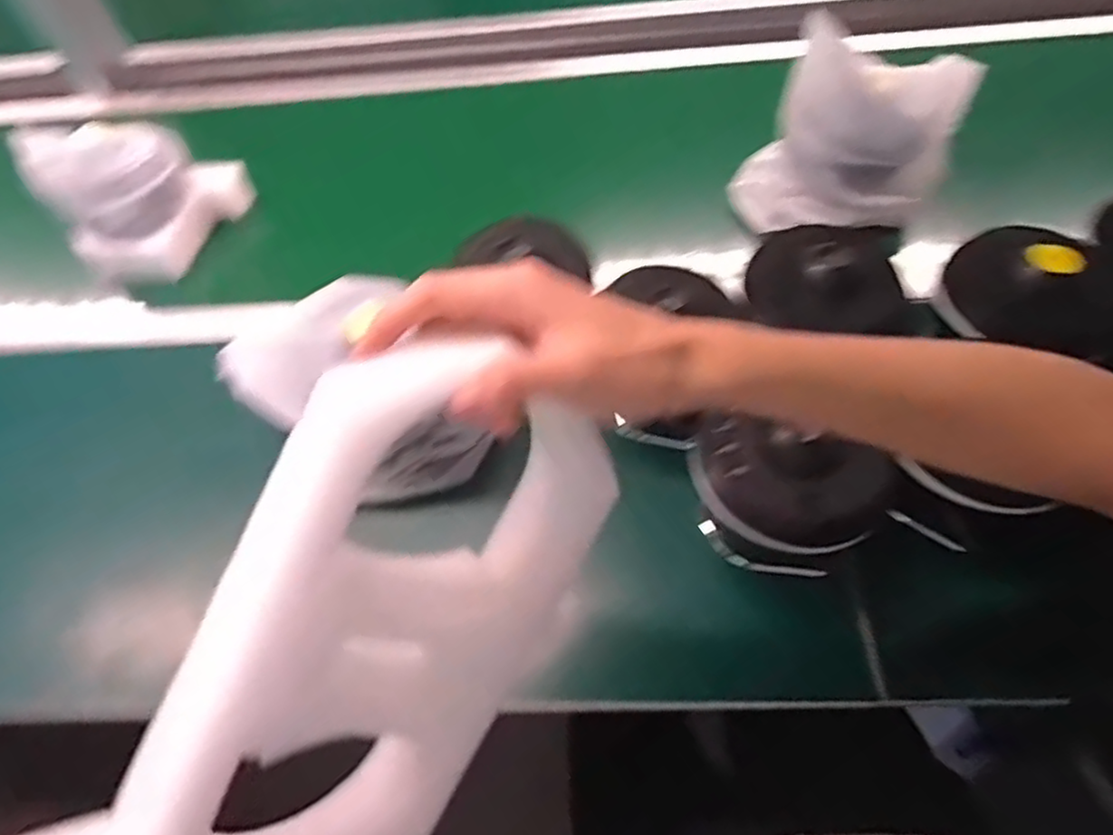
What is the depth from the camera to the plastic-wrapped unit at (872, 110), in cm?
71.3
